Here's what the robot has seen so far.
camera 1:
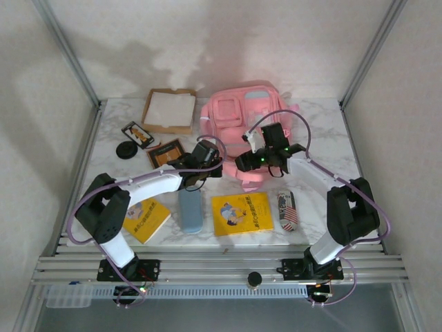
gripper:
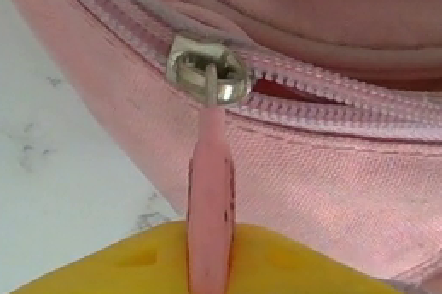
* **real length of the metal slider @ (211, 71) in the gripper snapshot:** 13 millimetres
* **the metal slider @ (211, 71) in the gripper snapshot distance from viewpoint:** 96 millimetres
